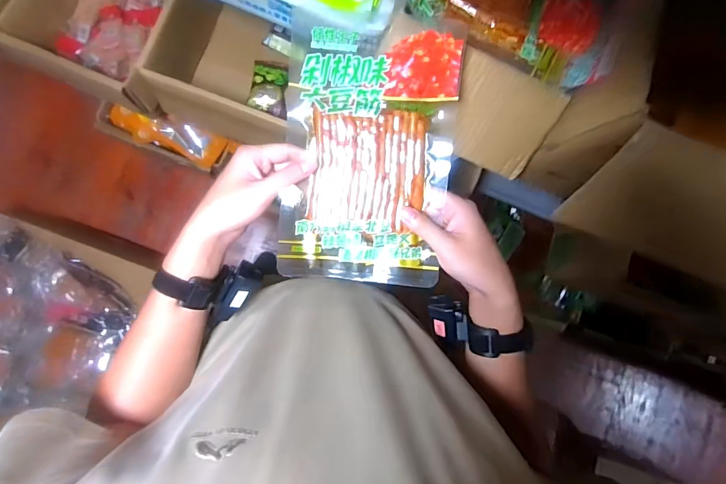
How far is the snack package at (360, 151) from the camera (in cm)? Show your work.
Edge pixels: (394, 20), (371, 283)
Real size ≈ 27.4 cm
Size in the image = √((394 - 371)² + (283 - 20)²) = 264 px
Focal length ≈ 400 px
Depth = focal length · real size / size in the image = 400 · 27.4 / 264 = 41.5 cm
